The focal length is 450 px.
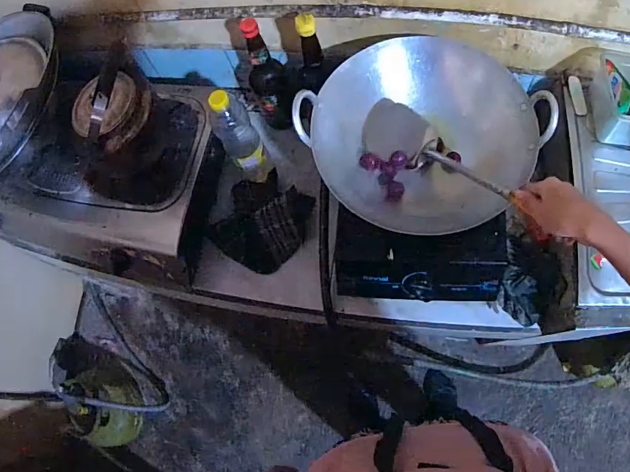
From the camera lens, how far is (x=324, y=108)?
2.165ft

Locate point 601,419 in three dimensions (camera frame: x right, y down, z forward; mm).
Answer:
(883, 642, 1165)

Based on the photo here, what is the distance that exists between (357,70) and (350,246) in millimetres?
280

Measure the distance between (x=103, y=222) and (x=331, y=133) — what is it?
468 millimetres

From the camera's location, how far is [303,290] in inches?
31.80

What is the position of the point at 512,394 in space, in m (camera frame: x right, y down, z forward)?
(0.566, 0.497, 1.208)

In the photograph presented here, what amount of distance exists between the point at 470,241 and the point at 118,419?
41.73 inches

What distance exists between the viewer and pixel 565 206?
39.3 cm

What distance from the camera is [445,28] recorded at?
0.67 metres

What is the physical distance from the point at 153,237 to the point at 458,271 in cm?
52.6

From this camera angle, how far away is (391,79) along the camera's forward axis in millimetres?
703

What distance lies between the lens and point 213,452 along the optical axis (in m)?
1.23

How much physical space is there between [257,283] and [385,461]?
17.64 inches

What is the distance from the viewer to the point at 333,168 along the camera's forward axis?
0.65 meters

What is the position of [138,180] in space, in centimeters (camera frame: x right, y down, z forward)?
(-33.0, -9.1, 78.8)

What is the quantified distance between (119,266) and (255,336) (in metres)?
0.61

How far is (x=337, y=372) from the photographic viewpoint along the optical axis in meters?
1.29

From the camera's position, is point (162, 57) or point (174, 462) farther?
point (174, 462)

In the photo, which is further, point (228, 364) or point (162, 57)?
point (228, 364)

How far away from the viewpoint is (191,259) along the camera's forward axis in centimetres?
83.0

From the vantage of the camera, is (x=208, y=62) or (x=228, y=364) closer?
(x=208, y=62)
